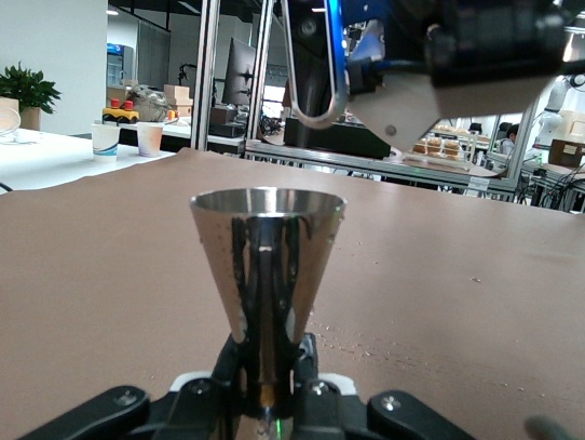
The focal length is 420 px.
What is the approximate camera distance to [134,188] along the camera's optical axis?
76.5 cm

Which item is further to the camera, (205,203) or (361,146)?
(361,146)

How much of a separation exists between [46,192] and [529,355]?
2.275 ft

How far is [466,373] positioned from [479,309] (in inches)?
5.52

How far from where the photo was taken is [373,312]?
0.420 meters

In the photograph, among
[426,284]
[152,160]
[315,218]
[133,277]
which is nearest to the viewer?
[315,218]

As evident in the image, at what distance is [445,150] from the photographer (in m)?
2.057

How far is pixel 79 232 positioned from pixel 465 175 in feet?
5.412

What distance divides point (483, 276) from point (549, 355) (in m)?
0.188

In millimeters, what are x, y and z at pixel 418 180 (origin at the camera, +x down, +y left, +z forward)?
(-175, -549, 1816)

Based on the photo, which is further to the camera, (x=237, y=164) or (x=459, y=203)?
(x=237, y=164)

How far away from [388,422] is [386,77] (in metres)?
0.155

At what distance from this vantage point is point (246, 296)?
0.366 ft

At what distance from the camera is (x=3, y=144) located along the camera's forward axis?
104.8 cm

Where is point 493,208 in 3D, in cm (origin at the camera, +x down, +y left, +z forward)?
(-3.1, -52.2, 107.4)

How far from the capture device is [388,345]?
0.364 meters

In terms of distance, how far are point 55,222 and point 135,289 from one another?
0.727 feet

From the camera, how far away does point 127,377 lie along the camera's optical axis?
0.922 ft

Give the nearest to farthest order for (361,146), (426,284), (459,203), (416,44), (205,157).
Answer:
(416,44) < (426,284) < (459,203) < (205,157) < (361,146)

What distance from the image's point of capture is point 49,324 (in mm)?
326

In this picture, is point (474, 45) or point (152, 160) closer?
point (474, 45)

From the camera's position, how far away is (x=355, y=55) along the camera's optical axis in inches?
8.08

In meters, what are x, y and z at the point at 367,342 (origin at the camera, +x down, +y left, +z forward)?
(0.106, -0.066, 0.366)
